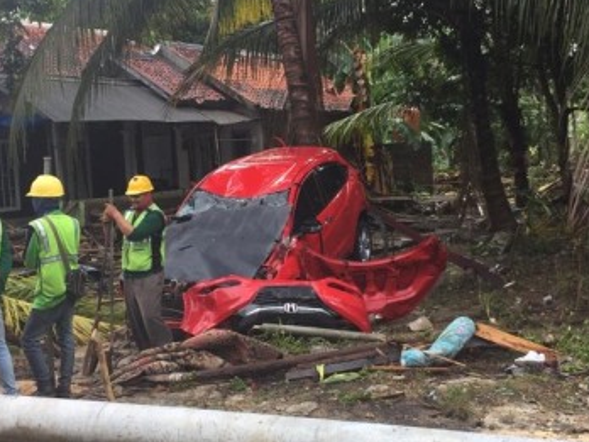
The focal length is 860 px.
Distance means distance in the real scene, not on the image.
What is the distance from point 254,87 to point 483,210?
817cm

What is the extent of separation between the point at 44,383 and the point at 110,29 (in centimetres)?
649

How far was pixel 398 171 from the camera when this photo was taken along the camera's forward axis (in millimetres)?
24450

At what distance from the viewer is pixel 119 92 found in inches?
746

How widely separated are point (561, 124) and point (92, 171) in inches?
411

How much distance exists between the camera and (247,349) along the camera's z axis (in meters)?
6.73

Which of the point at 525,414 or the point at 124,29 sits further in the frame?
the point at 124,29

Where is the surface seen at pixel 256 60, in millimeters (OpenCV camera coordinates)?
(-633, -2681, 14340)

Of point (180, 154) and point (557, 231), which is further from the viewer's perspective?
point (180, 154)

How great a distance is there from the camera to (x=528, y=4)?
899cm

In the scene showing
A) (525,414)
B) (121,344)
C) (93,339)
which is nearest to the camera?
(525,414)

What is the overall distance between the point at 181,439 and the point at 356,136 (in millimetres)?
13980

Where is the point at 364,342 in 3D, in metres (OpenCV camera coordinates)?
(0.57, 0.99, 6.97)

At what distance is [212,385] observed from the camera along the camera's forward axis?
645 centimetres

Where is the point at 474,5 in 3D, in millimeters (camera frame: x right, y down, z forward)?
(2680, -3193, 12718)

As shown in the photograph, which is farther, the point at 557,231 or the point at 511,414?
the point at 557,231

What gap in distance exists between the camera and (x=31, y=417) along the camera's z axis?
188 inches

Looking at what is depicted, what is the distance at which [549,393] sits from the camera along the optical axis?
19.0 feet

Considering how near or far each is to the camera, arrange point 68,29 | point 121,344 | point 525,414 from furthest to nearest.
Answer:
point 68,29 > point 121,344 > point 525,414

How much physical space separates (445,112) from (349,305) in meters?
8.83

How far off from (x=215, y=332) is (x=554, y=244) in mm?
6010

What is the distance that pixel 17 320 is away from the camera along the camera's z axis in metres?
8.17

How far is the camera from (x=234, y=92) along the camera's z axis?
21.2 metres
